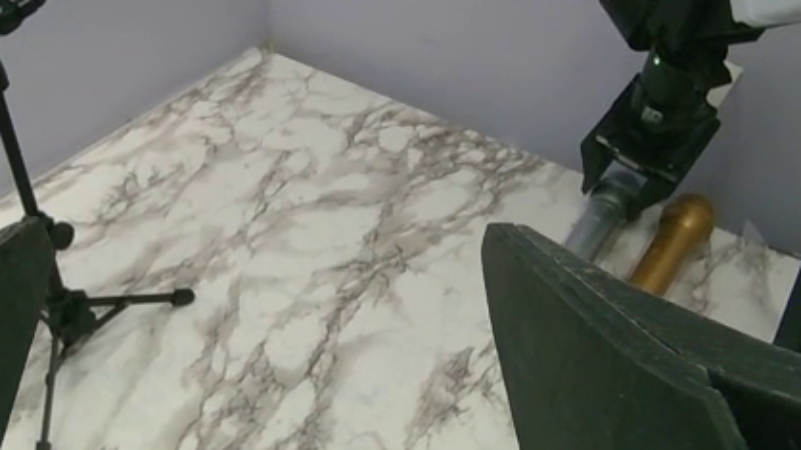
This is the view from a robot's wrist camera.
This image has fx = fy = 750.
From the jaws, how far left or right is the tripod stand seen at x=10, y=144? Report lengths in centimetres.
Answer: Seen from the wrist camera, the tripod stand seen at x=10, y=144 is offset from the fingertips by 19 centimetres to the left.
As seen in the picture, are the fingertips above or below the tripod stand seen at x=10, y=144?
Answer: In the picture, the fingertips are below the tripod stand seen at x=10, y=144.
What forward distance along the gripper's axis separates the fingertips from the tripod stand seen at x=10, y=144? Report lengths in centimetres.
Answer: The forward offset of the tripod stand seen at x=10, y=144 from the gripper's fingertips along the gripper's pointing direction is 25 centimetres.
